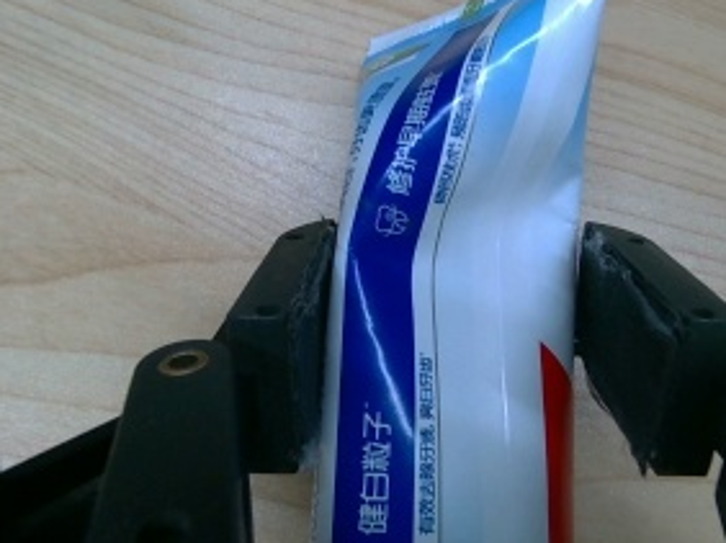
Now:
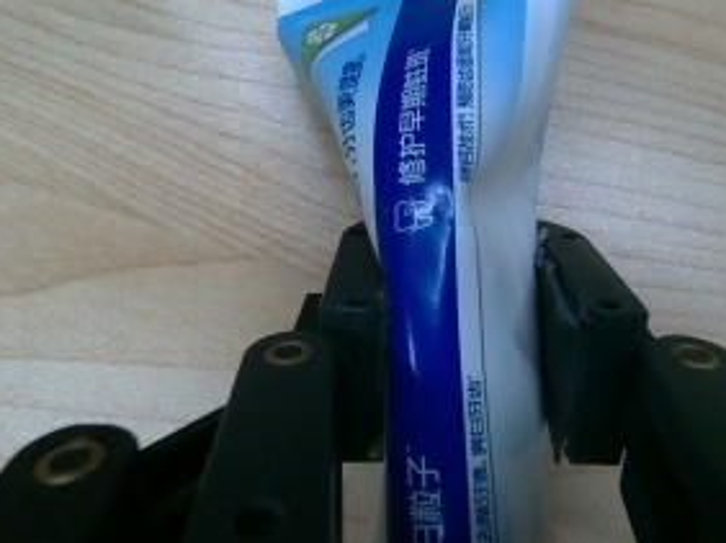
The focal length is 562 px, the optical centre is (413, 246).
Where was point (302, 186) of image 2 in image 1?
[325, 193]
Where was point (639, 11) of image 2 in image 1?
[635, 59]
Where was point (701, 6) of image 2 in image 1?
[688, 59]
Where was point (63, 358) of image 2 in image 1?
[72, 350]
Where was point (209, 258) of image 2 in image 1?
[231, 257]
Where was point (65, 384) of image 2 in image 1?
[72, 376]
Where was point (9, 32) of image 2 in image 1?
[46, 32]
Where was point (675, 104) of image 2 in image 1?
[669, 141]
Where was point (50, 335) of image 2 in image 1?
[61, 326]
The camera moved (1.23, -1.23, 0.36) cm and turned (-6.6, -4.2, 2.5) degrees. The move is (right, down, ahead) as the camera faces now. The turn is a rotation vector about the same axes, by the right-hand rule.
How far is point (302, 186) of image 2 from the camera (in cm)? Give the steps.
Same point in image 1: (325, 193)
Lens distortion: small
With the camera's turn undone = (325, 193) rotated by (6.6, 4.2, -2.5) degrees = (362, 131)
Shift in x = 362 − 302 = 60 px
Pixels from centre = 362 − 413 = -51 px
Depth = (focal length × move right − pixels from centre × move ahead) / shift = (562 × 1.23 − (-51) × 0.36) / 60 = (691.26 − (-18.36)) / 60 = 709.62 / 60 = 11.8 cm
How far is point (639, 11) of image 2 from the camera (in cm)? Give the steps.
Same point in image 1: (635, 59)
Lens distortion: small
With the camera's turn undone = (635, 59) rotated by (6.6, 4.2, -2.5) degrees = (686, -35)
Shift in x = 686 − 639 = 47 px
Pixels from centre = 686 − 413 = 273 px
Depth = (focal length × move right − pixels from centre × move ahead) / shift = (562 × 1.23 − 273 × 0.36) / 47 = (691.26 − 98.28) / 47 = 592.98 / 47 = 12.6 cm
